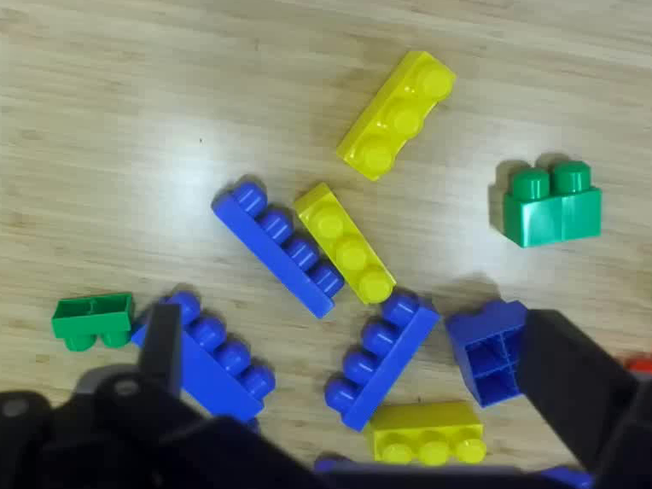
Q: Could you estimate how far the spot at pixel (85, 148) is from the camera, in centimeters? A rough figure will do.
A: 48 centimeters
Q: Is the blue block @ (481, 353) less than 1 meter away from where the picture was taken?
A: yes
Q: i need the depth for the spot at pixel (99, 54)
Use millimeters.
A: 457 millimeters
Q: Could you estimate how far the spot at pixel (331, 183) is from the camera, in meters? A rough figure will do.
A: 0.52 meters
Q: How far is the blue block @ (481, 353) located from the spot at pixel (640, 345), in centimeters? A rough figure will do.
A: 17 centimeters
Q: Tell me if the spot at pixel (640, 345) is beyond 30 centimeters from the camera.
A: yes
